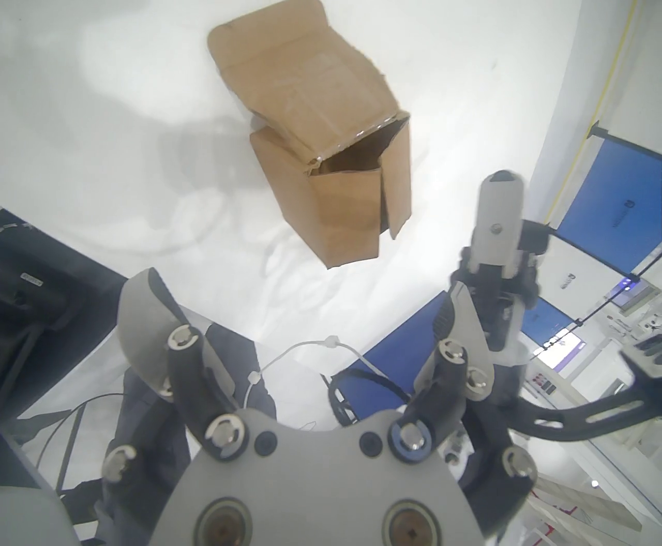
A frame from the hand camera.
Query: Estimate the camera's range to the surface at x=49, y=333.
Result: About 21.0 inches
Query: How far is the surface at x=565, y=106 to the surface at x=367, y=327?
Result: About 98.1 inches
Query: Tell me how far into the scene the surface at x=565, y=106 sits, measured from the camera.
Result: About 66.2 inches
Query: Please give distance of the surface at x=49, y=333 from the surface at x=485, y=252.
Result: About 33.1 inches
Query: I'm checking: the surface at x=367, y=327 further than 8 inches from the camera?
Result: Yes
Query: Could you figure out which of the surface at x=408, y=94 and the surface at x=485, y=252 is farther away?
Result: The surface at x=408, y=94
